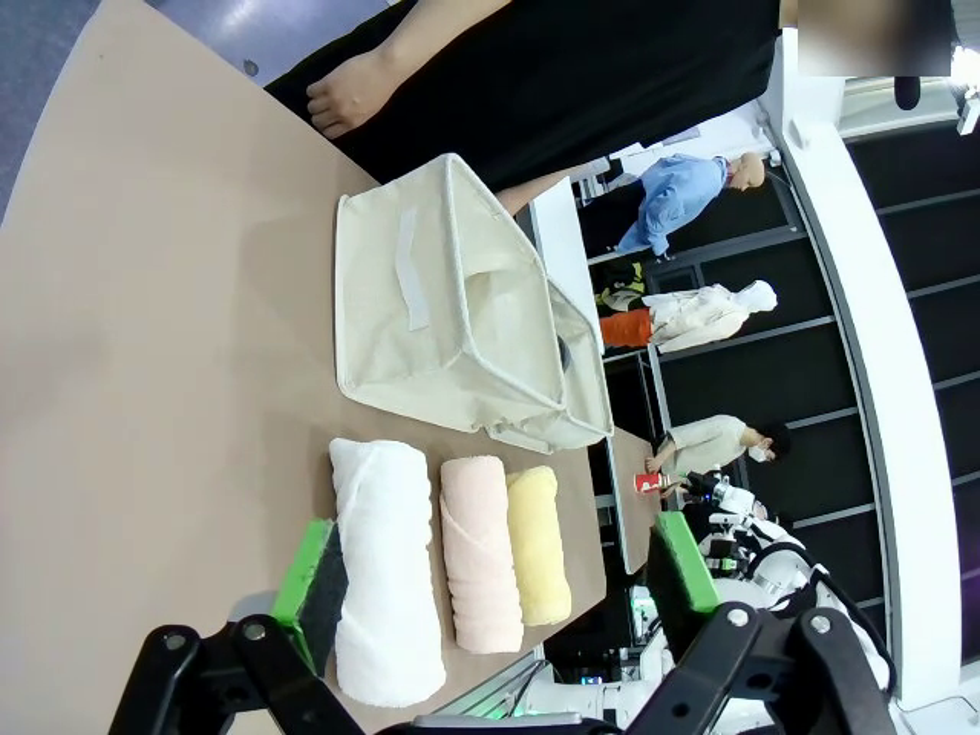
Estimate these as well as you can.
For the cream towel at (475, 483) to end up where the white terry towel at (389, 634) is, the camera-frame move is 2.3 inches to the left, 2.9 inches down and 8.4 inches back.
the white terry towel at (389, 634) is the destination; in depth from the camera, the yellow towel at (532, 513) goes closer
